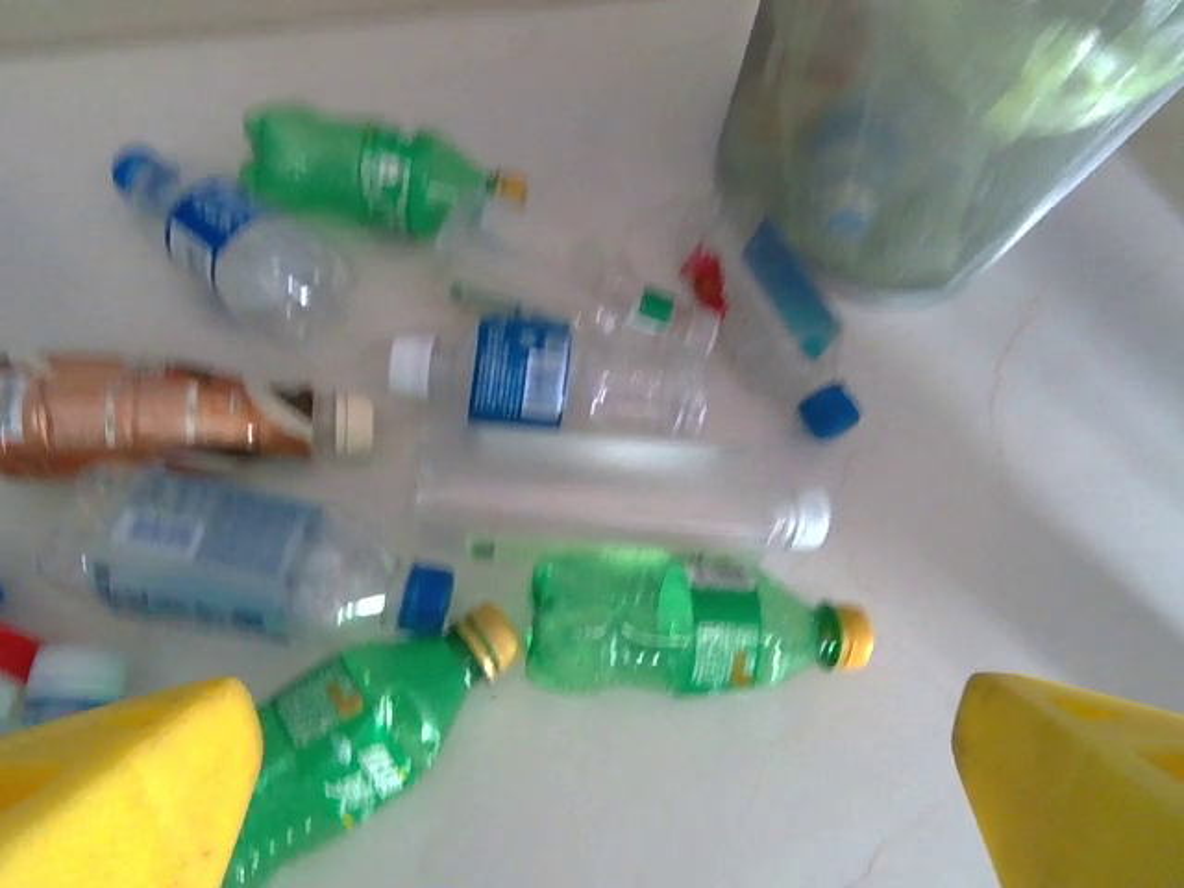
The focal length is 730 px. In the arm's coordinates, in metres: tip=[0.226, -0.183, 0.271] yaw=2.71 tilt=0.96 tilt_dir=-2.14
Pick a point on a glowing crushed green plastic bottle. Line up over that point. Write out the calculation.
Glowing crushed green plastic bottle: at (383, 176)
Going straight down, the gripper lands at: (493, 798)
Gap right in the image ≈ -0.082 m
Gap up in the image ≈ 0.309 m
Image right, in the arm's axes = (cos(yaw), sin(yaw)) = (cos(2.71), sin(2.71)) = (-0.908, 0.418)
Image up, in the arm's axes = (-sin(yaw), cos(yaw)) = (-0.418, -0.908)
Move = gap right × image right + gap up × image up = -0.082 × (-0.908, 0.418) + 0.309 × (-0.418, -0.908) = (-0.055, -0.315) m
New position = tip + move = (0.226, -0.183) + (-0.055, -0.315) = (0.171, -0.498) m
Length of the move = √((-0.055)² + (-0.315)²) = 0.320 m
Lined up before the move (within 0.02 m)? 0.320 ≥ 0.02, so no
